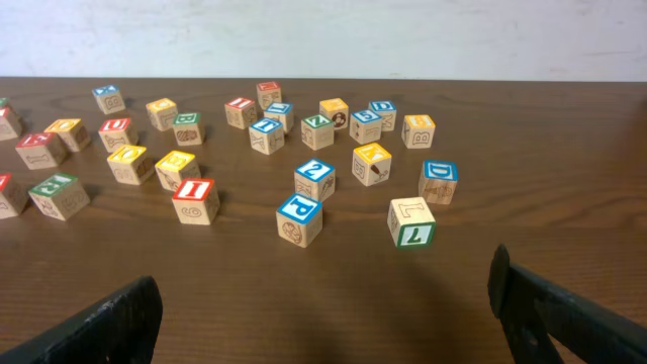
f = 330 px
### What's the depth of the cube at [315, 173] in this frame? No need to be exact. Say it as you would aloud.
Thirteen inches

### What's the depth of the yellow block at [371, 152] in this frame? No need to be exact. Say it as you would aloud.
Fourteen inches

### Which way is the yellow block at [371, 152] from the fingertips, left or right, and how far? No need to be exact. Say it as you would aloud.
Two inches right

